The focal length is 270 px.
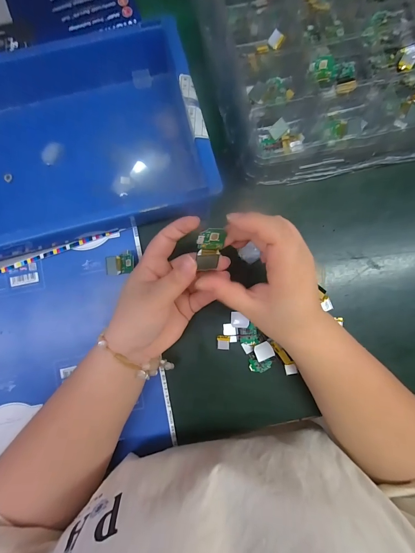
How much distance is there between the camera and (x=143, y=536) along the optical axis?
17.5cm

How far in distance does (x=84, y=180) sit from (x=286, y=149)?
0.228 metres

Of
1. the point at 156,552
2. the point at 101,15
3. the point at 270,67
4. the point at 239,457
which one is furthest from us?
the point at 101,15

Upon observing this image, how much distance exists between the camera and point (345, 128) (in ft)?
0.948

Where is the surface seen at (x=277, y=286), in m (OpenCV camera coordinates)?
(0.053, 0.008, 0.206)

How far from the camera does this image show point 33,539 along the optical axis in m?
0.226

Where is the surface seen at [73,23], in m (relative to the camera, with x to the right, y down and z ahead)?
(-0.182, -0.345, 0.369)

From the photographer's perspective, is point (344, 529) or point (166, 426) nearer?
point (344, 529)

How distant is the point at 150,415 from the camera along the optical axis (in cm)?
30.9

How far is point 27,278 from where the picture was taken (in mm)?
319

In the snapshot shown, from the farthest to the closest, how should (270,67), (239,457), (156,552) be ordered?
1. (270,67)
2. (239,457)
3. (156,552)

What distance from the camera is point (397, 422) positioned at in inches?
10.07

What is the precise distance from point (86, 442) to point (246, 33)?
1.506ft

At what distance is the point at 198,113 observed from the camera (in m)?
0.274

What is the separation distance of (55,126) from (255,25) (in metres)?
0.260

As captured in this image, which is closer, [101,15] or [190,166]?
[190,166]

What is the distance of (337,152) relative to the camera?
0.951 ft

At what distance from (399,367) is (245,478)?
23.7 centimetres

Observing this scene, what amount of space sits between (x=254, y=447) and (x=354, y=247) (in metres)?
0.253

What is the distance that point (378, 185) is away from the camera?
1.125ft

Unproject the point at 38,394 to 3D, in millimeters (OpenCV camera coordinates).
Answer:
(-193, 135, 310)

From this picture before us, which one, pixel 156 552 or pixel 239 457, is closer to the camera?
pixel 156 552

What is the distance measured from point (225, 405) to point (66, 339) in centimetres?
20.0
